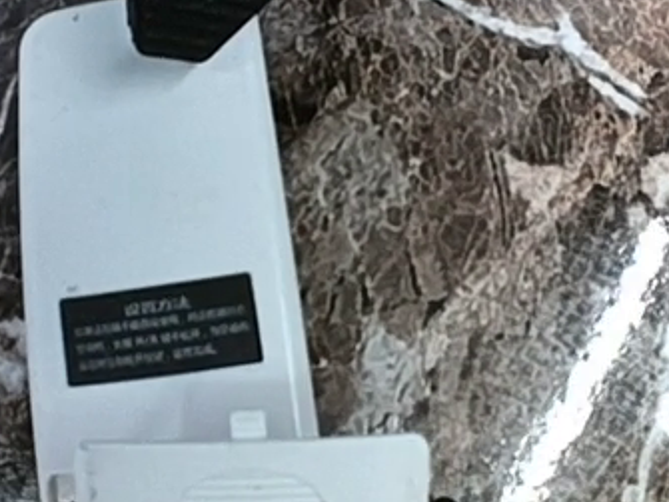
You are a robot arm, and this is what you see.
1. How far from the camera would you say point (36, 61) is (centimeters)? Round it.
13
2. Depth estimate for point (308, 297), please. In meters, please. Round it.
0.14
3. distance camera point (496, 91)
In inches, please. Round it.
6
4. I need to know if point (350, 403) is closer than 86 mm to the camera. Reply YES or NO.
NO.
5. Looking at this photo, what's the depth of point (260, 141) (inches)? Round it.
5
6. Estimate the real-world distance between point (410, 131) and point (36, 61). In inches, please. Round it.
3
